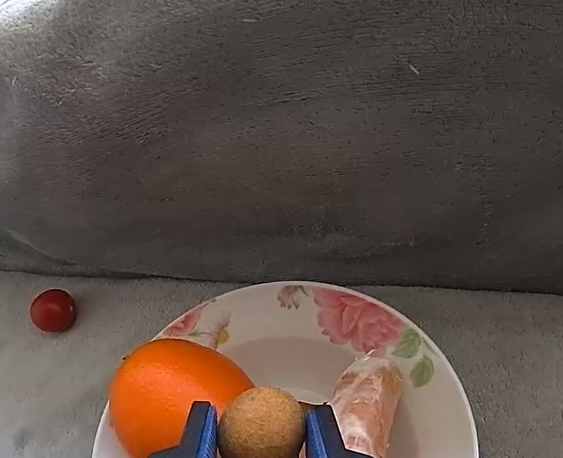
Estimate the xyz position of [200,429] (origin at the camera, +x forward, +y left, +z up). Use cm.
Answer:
(9.7, 1.9, -4.8)

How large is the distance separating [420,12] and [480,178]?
74mm

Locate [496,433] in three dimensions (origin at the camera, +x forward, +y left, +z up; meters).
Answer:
(0.175, -0.104, -0.092)

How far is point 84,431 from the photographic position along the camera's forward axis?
223 millimetres

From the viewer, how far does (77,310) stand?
11.21 inches

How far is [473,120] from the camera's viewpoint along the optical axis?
0.144 m

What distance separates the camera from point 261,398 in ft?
0.364

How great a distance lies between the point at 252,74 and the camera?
0.495 ft

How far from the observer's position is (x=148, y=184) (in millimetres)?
201

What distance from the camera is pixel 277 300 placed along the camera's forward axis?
21.9cm

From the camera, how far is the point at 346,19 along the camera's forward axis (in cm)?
12.7

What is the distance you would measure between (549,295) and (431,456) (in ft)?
0.386

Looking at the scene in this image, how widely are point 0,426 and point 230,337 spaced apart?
187 millimetres

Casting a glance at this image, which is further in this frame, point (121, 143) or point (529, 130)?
point (121, 143)

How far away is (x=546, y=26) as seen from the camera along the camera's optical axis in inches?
4.23

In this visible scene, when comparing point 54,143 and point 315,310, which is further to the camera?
point 315,310

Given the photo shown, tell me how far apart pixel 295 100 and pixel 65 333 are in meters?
0.226

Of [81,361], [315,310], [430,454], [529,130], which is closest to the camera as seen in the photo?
[529,130]

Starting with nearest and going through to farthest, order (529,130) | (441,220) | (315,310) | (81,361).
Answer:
(529,130), (441,220), (315,310), (81,361)

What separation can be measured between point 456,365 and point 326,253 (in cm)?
9.0

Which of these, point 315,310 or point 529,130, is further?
point 315,310

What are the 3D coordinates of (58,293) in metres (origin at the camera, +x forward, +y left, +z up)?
(0.273, 0.153, -0.040)

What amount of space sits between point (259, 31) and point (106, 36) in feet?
0.187
